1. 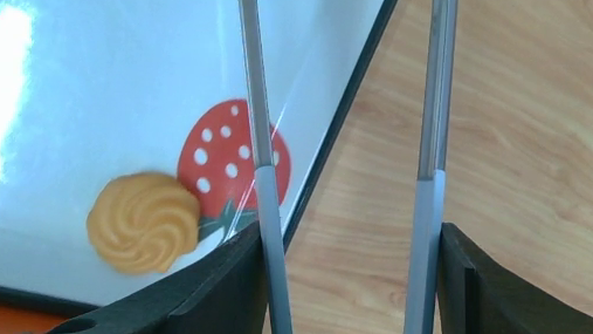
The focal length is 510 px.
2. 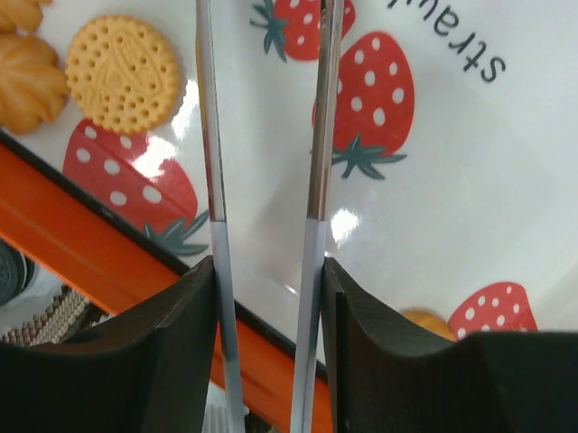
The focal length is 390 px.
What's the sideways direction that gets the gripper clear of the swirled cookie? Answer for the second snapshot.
right
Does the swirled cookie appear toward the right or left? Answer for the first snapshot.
left
